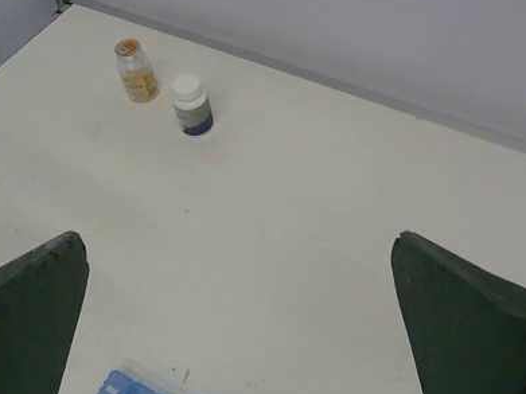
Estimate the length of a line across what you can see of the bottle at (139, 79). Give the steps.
True span ≈ 10.0 cm
Edges: (125, 41), (147, 101)
Apparent span = √((147 − 125)² + (101 − 41)²) = 64 px
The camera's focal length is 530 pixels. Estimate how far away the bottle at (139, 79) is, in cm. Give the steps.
Distance from the camera = focal length × true span / apparent span = 530 × 10.0 / 64 = 82.8 cm
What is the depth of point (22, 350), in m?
0.107
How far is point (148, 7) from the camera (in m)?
0.951
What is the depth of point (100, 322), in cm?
62.1
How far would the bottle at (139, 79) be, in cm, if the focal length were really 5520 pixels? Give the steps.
Distance from the camera = focal length × true span / apparent span = 5520 × 10.0 / 64 = 862.5 cm
